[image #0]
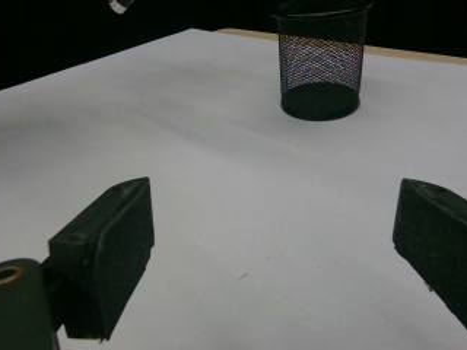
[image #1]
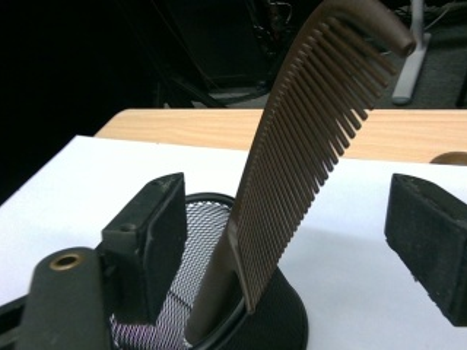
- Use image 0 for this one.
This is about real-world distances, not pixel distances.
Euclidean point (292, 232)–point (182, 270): 72 millimetres
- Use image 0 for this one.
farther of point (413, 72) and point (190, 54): point (190, 54)
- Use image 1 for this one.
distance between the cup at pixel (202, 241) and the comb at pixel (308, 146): 135 millimetres
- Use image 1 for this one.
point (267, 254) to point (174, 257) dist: 39 millimetres
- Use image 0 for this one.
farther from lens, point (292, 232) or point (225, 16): point (225, 16)
